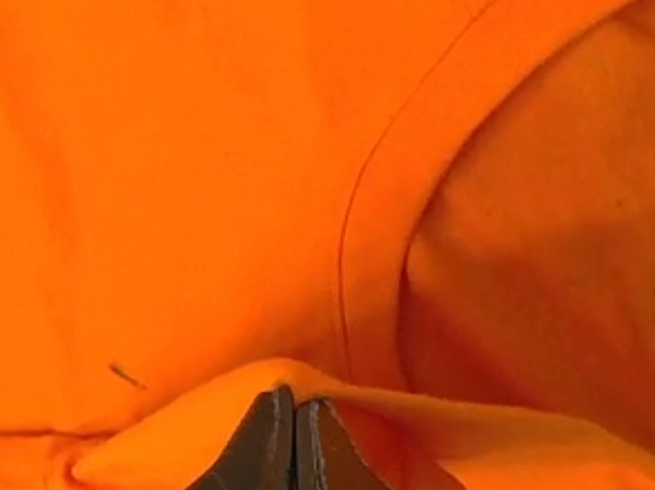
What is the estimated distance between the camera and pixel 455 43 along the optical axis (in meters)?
0.200

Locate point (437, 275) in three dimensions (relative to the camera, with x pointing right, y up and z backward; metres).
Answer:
(0.028, -0.008, -0.221)

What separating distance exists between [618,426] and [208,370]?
117 mm

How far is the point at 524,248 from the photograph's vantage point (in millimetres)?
210

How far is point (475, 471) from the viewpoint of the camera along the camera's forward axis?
205 mm

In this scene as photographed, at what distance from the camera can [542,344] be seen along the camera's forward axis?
21.6cm

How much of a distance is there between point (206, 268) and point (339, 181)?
51 mm

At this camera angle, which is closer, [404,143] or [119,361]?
[404,143]

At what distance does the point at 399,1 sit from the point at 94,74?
91 millimetres

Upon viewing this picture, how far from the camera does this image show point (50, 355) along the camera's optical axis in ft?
0.936

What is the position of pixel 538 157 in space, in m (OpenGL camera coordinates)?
(0.048, 0.020, -0.201)

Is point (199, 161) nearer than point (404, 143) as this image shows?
No

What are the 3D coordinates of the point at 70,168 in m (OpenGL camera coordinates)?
(-0.076, 0.022, -0.258)

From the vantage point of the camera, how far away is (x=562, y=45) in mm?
191

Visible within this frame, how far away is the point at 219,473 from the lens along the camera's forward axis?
0.101 m

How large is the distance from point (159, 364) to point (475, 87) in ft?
0.427

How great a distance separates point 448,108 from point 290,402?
9.5 cm

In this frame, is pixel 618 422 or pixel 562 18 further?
pixel 618 422

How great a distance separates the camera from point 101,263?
10.43 inches

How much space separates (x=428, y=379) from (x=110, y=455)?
0.114m

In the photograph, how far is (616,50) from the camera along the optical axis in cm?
18.7

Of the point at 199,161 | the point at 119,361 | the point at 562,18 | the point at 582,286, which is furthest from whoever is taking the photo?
the point at 119,361

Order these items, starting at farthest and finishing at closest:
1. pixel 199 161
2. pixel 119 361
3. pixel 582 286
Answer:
1. pixel 119 361
2. pixel 199 161
3. pixel 582 286
